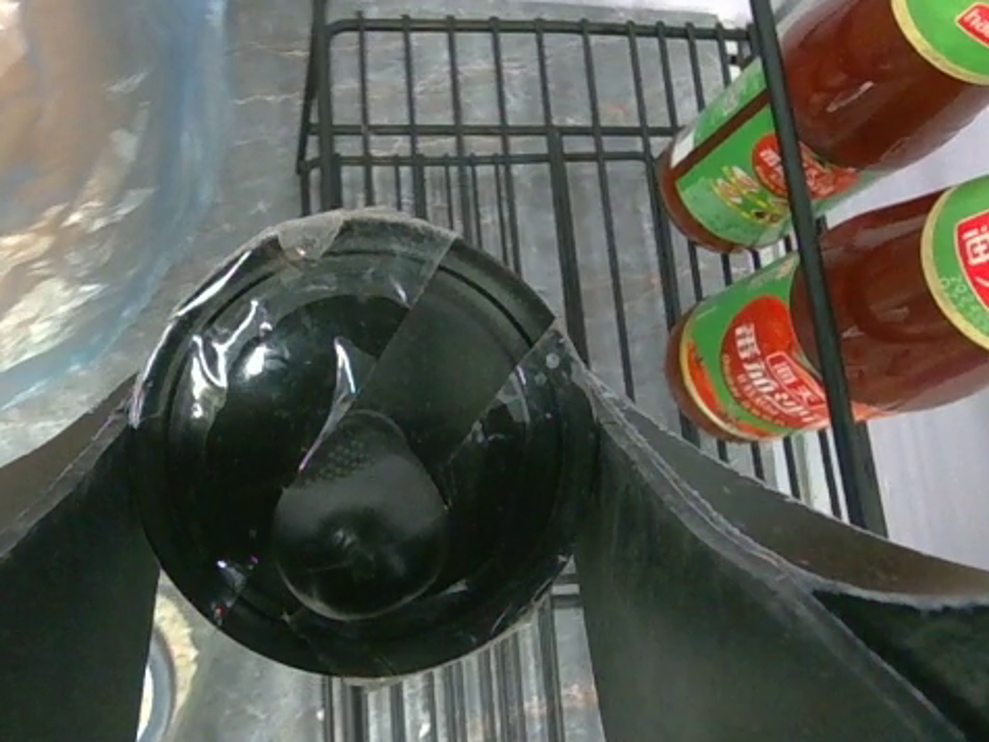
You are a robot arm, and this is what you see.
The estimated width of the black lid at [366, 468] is 2 in.
